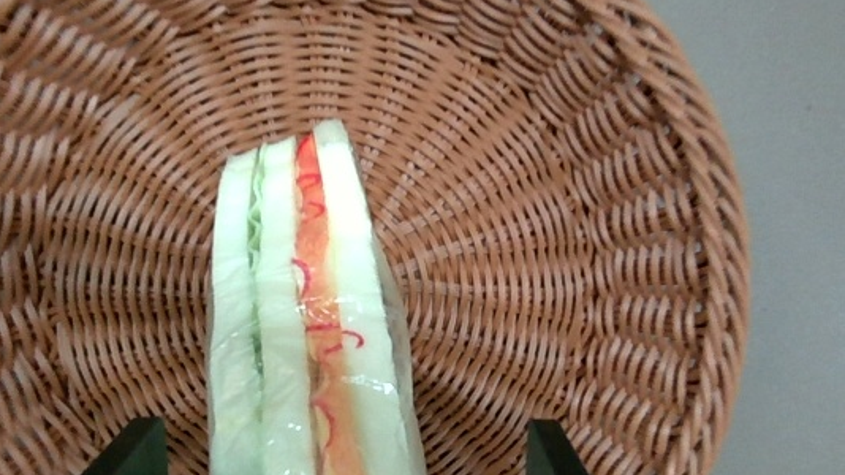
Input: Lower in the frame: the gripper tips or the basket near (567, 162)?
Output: The gripper tips are lower in the frame.
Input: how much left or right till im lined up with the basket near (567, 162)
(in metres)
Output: 0.08 metres right.
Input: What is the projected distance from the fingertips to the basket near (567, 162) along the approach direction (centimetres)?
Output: 9 centimetres.
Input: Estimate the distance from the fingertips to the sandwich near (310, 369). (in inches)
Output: 1 inch.
